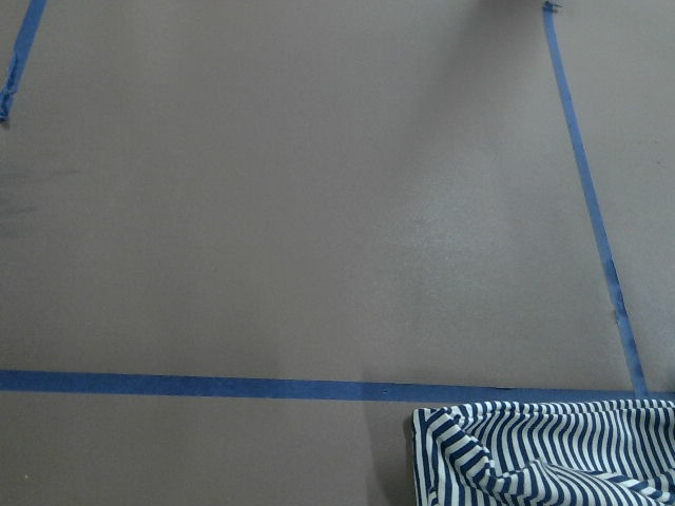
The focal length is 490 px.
Which has the lower depth value, the spot at (x=598, y=430) or the spot at (x=419, y=17)?
the spot at (x=598, y=430)

Please tell me the depth of the spot at (x=40, y=134) as seen from the camera.
29.2 cm

What depth does the camera see the spot at (x=425, y=201) at?
32.6 cm

How far away does the spot at (x=22, y=67) sit from the point where this was shot?
30.7 cm

The spot at (x=541, y=456) — depth?
26.8 cm

What distance is the spot at (x=490, y=314) from the camera at?
30.0 cm

